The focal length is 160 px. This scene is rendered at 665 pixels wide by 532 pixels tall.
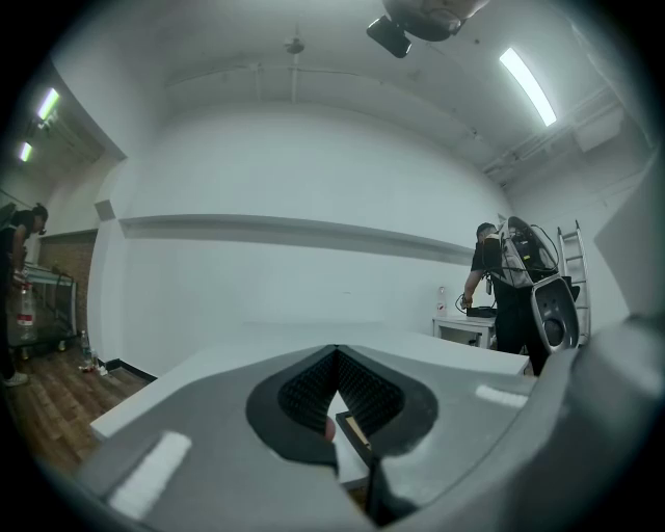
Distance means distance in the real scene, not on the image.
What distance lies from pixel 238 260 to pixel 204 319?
50.1cm

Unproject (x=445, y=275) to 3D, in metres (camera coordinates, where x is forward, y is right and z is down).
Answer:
(1.366, 1.112, 0.101)

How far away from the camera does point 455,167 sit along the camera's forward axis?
1569 millimetres

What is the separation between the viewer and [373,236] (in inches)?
48.98

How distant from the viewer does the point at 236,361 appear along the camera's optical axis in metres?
0.383

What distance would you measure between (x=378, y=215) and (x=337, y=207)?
0.334 metres

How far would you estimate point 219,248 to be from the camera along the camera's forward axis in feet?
3.259

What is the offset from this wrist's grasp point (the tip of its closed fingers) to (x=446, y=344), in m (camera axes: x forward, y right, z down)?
(0.423, 0.465, 0.277)

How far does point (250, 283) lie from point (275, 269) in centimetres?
19.9

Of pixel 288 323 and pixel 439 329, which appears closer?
pixel 288 323

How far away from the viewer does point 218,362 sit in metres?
0.351

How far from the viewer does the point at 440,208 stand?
134.4cm

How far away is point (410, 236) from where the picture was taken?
121.5cm

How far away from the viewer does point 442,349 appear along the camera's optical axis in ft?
1.592

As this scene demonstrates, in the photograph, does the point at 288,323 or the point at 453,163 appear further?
the point at 453,163

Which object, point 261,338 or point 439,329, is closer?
point 261,338

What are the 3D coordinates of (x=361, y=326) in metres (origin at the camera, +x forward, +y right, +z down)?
(0.974, 0.180, 0.399)

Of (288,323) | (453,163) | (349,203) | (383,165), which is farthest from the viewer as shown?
(453,163)

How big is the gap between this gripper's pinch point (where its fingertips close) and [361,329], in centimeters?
86.6

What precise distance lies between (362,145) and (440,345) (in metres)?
1.645

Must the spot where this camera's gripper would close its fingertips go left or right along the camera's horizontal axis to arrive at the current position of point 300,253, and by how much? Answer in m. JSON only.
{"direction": "left", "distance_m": 0.244}

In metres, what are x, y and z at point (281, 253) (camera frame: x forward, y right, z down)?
(1.085, -0.375, -0.092)

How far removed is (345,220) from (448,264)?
1172 millimetres

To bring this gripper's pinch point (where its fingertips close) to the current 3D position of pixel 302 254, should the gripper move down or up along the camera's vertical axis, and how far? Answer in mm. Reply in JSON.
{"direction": "up", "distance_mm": 139}

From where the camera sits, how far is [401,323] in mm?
1200

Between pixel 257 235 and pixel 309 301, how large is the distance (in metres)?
0.615

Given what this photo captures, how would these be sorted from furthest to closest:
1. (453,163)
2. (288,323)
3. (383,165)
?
1. (453,163)
2. (383,165)
3. (288,323)
